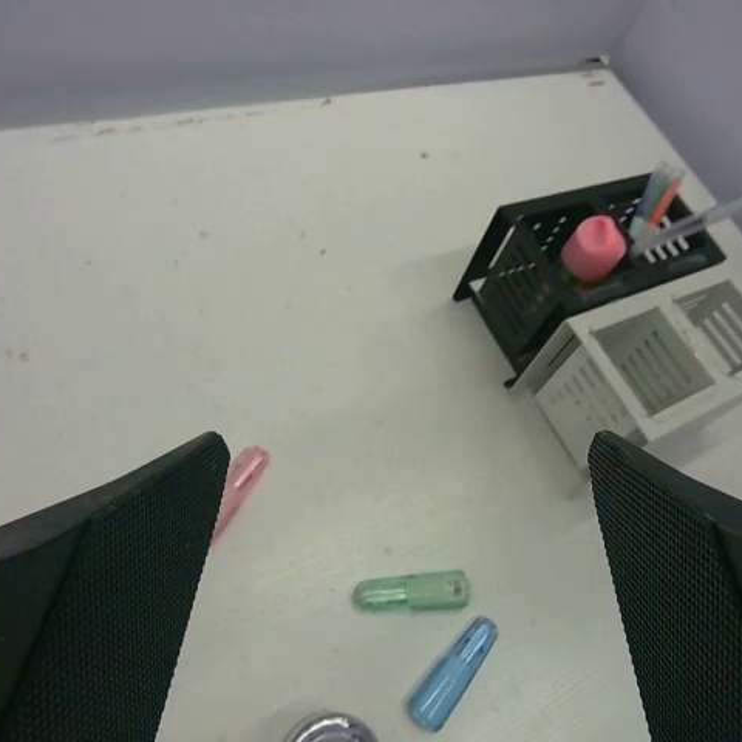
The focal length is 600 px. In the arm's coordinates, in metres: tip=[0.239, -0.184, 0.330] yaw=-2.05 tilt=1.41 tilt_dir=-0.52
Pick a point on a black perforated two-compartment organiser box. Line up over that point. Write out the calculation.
Black perforated two-compartment organiser box: at (506, 277)
Spot straight below the gripper: (299, 655)
Error right in the image ≈ 0.135 m
Error up in the image ≈ 0.292 m
Image right, in the arm's axes = (cos(yaw), sin(yaw)) = (cos(-2.05), sin(-2.05)) = (-0.461, -0.887)
Image up, in the arm's axes = (-sin(yaw), cos(yaw)) = (0.887, -0.461)
Move = error right × image right + error up × image up = 0.135 × (-0.461, -0.887) + 0.292 × (0.887, -0.461) = (0.197, -0.254) m
Target = tip + move = (0.239, -0.184) + (0.197, -0.254) = (0.436, -0.438) m
Length of the move = √(0.197² + (-0.254)²) = 0.321 m
Lined up before the move (within 0.02 m)? 0.321 ≥ 0.02, so no
